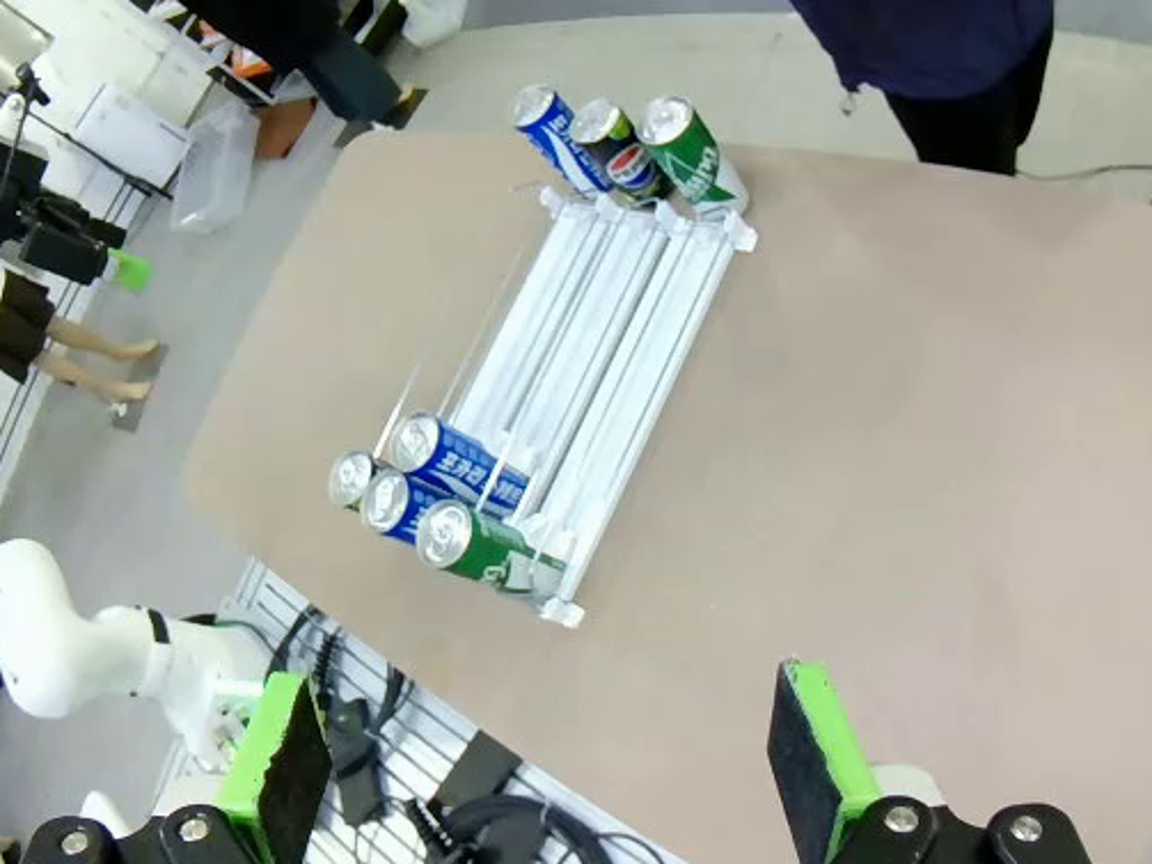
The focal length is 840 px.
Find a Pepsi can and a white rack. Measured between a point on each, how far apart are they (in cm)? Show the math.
Pepsi can: at (541, 115), depth ≈ 75.2 cm
White rack: at (566, 393), depth ≈ 76.7 cm
Gap across the image ≈ 26.2 cm
Depth gap = 76.7 - 75.2 = 1.5 cm
Total distance = √(gap across the image² + depth gap²) = √(26.2² + 1.5²) = 26.2 cm
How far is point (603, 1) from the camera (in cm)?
244.7
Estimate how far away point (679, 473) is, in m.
0.68
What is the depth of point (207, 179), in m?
3.04
